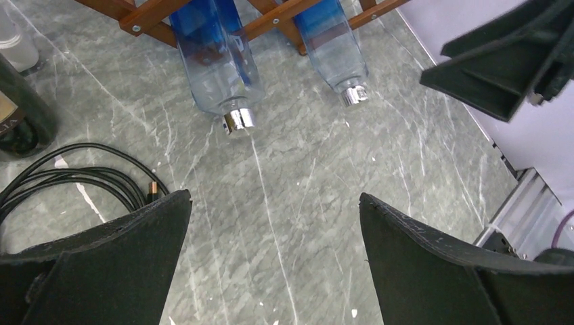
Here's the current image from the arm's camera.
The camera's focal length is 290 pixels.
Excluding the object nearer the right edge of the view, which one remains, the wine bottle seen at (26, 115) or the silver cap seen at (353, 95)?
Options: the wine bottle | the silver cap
the wine bottle
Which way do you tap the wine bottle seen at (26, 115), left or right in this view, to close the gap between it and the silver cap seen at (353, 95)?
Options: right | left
right
